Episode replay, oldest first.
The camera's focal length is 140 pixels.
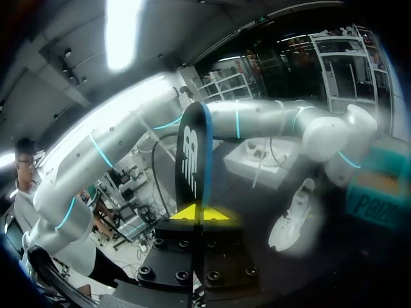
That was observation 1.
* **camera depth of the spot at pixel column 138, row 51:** 264 centimetres
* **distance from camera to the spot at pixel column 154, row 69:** 388 centimetres
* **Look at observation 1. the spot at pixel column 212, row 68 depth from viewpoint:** 445 centimetres
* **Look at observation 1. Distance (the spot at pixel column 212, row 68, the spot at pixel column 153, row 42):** 256 centimetres
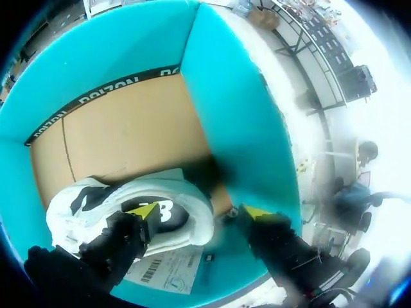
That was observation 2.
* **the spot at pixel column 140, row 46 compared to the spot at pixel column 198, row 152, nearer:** The spot at pixel column 140, row 46
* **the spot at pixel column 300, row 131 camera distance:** 34 centimetres
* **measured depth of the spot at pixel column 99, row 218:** 10 centimetres
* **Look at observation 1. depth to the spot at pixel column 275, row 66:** 287 centimetres
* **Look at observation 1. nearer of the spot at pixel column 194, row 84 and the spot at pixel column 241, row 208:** The spot at pixel column 241, row 208
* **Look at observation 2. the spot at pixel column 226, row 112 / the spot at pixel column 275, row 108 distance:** 7 centimetres
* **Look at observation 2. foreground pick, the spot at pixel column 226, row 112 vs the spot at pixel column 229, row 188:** The spot at pixel column 226, row 112
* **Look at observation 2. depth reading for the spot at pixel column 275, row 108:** 8 centimetres
